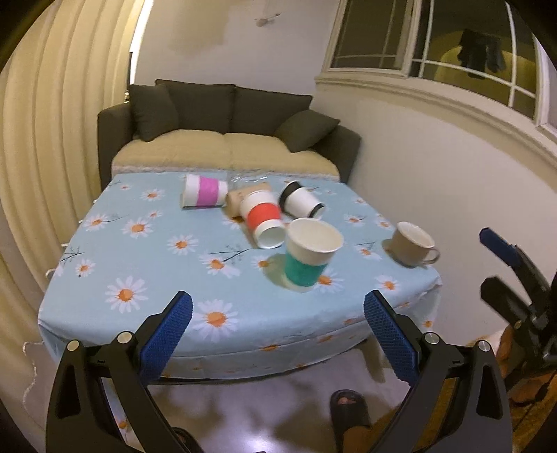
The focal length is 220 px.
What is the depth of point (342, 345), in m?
0.402
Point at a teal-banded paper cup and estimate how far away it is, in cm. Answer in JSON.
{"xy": [307, 256], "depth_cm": 26.5}
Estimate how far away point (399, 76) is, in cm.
71.7
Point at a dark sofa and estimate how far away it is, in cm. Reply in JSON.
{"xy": [226, 129], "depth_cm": 127.0}
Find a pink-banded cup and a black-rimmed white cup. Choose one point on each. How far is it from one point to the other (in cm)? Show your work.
Pink-banded cup: at (203, 191), depth: about 41.2 cm
Black-rimmed white cup: at (302, 201), depth: about 45.6 cm
Difference across the image: about 20.4 cm
Depth difference = 45.6 - 41.2 = 4.4 cm
Straight-line distance = sqrt(difference across the image^2 + depth difference^2) = sqrt(20.4^2 + 4.4^2) = 20.9 cm
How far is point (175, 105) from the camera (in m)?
1.024
